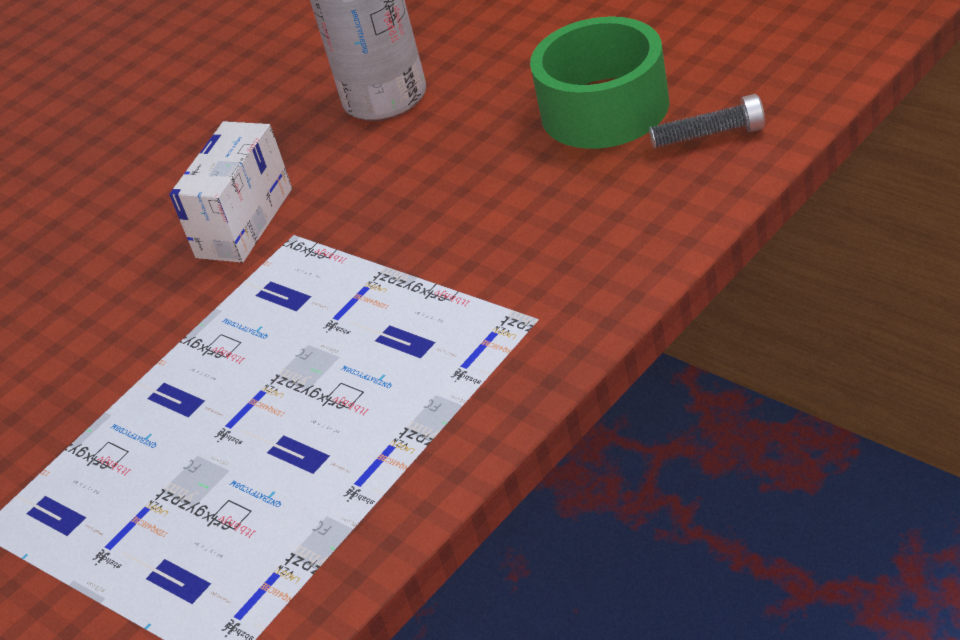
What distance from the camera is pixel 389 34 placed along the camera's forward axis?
44.34 inches

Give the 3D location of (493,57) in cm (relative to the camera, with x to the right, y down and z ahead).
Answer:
(1.0, -20.3, 120.7)

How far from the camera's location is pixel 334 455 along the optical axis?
36.36 inches

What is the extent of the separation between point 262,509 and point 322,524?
41 mm

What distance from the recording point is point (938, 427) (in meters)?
1.685

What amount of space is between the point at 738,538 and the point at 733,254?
0.773 metres

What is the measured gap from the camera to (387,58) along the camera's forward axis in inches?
44.71

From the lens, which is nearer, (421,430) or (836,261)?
(421,430)

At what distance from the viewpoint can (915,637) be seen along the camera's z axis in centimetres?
157.6

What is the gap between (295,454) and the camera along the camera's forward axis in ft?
3.053

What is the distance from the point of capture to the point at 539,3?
4.107 feet

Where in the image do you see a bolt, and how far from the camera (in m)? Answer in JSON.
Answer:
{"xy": [712, 122], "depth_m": 1.064}

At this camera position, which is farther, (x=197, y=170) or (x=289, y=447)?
(x=197, y=170)

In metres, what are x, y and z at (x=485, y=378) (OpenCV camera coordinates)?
(0.003, 0.035, 0.947)

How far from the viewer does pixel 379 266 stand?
3.430 feet

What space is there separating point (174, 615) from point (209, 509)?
0.075 metres

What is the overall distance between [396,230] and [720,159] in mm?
226

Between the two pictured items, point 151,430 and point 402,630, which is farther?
point 402,630
